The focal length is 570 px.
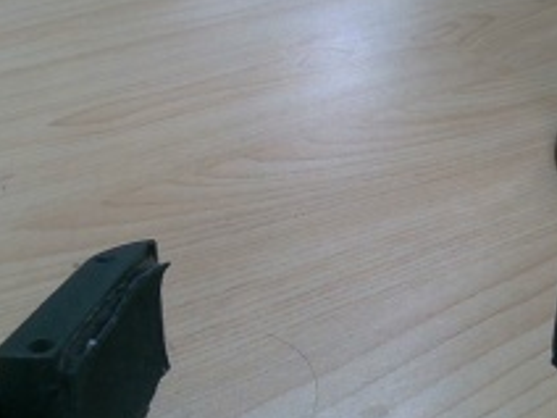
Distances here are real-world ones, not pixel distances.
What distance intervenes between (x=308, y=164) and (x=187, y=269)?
74 mm

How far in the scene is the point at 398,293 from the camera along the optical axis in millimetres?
212

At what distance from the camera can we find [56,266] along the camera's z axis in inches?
8.34

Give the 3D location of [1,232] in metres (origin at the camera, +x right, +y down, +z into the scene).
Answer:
(-0.106, 0.009, 0.221)

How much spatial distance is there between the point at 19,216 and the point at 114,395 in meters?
0.169

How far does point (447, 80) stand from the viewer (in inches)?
11.76

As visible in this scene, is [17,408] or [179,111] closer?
[17,408]

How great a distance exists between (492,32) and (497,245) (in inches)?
6.24

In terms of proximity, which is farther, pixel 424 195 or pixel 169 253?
pixel 424 195

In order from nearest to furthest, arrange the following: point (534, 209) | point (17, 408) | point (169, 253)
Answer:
1. point (17, 408)
2. point (169, 253)
3. point (534, 209)

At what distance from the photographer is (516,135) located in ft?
0.897

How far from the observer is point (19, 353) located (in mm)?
67

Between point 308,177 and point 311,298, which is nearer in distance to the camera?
point 311,298

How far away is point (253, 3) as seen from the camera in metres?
0.335

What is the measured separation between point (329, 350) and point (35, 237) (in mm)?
119

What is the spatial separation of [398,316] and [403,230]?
0.136ft

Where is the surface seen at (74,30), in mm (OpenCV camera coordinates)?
(-107, -93, 308)

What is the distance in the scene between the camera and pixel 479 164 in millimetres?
259

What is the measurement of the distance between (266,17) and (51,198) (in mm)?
163

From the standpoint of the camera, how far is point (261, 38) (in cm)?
31.3

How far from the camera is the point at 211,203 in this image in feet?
0.773

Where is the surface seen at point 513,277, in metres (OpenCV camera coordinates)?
(0.092, 0.027, 0.219)

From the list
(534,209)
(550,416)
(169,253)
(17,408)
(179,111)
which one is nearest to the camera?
(17,408)
